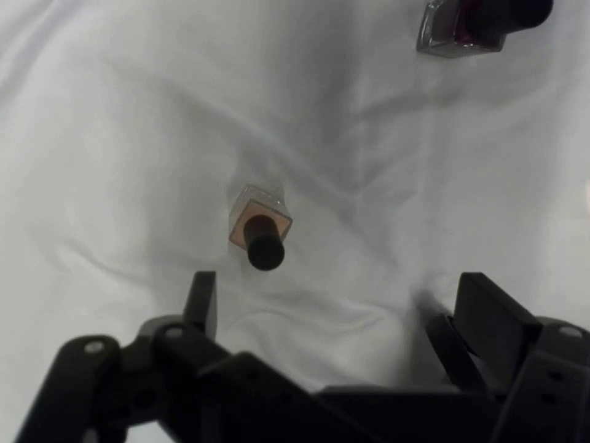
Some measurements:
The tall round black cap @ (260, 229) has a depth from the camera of 216 mm.
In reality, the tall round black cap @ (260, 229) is 16 mm wide.
